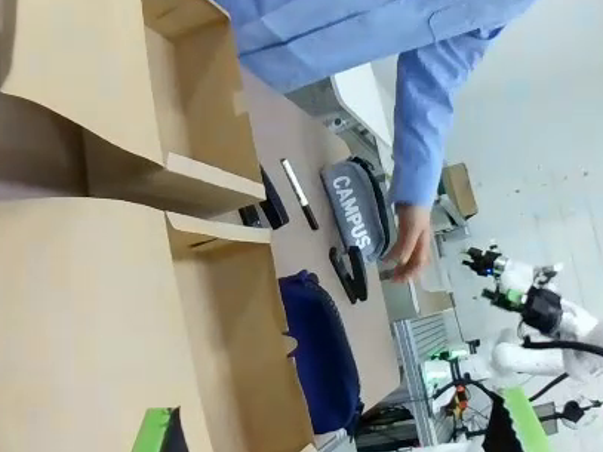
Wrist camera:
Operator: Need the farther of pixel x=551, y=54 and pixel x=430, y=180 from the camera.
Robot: Pixel x=551, y=54
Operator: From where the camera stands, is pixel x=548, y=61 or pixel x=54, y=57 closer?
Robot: Pixel x=54, y=57
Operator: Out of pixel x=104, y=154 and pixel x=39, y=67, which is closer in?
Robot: Pixel x=39, y=67
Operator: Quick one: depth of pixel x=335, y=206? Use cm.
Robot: About 105.7 cm
